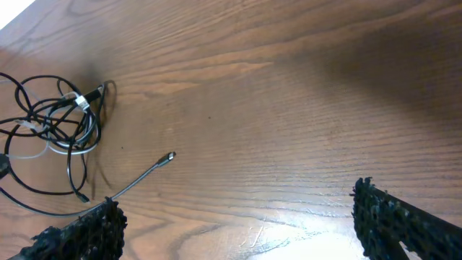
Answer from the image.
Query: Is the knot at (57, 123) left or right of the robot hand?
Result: left
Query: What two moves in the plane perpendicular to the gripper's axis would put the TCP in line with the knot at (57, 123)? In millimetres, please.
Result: left 286 mm, down 81 mm
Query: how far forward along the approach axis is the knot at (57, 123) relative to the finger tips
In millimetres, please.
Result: ~279 mm
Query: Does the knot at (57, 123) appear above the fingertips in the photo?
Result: yes
